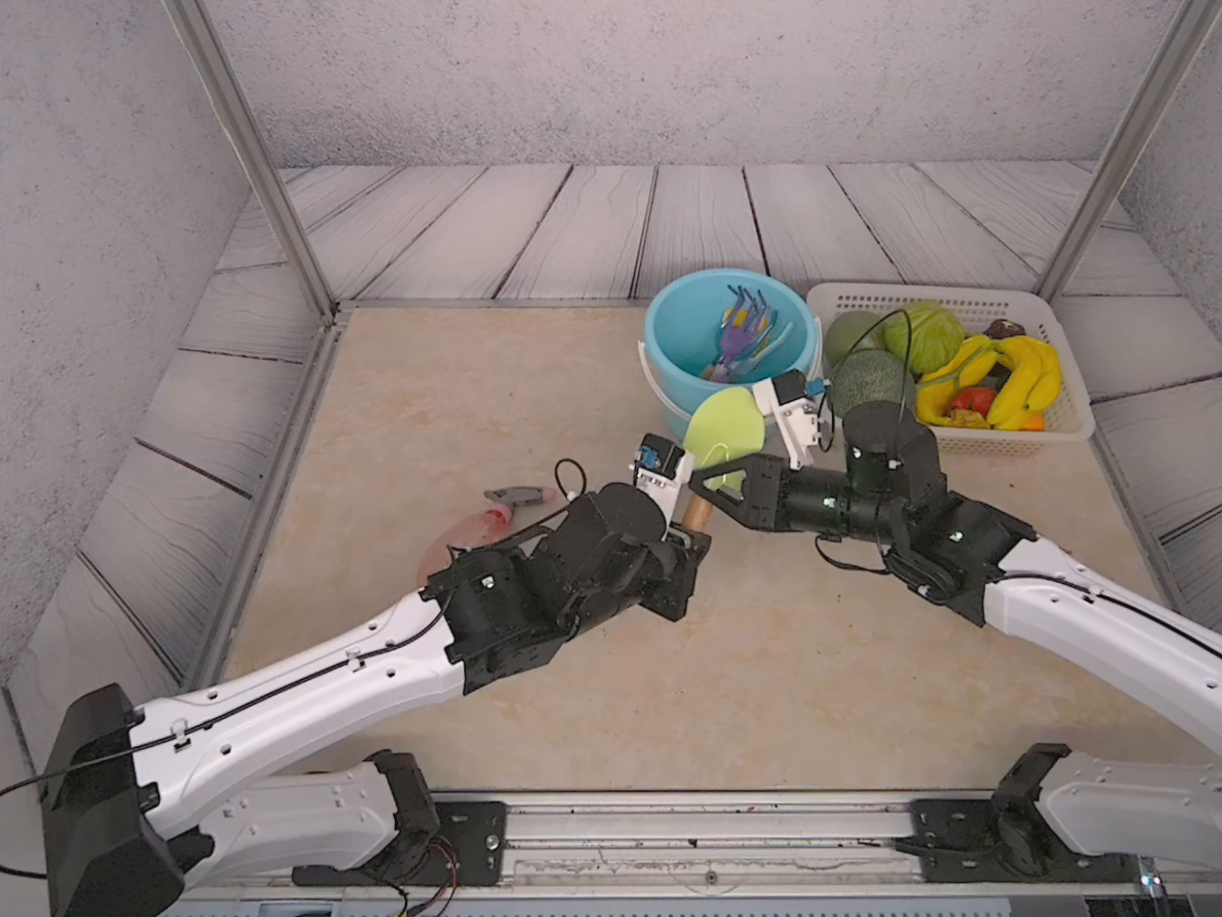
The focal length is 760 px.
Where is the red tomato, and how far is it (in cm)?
(981, 400), 99.2 cm
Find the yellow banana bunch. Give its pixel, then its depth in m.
(1034, 382), 0.974 m
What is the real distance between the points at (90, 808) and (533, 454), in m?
0.649
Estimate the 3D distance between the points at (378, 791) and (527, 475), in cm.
45.2
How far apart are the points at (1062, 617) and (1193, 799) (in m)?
0.151
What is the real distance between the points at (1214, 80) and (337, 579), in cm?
122.1
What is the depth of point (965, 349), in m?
1.024
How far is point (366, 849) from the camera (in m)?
0.608
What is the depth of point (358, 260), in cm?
120.9
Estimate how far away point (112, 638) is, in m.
0.782
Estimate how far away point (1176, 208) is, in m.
0.970
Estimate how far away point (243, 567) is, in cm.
97.1
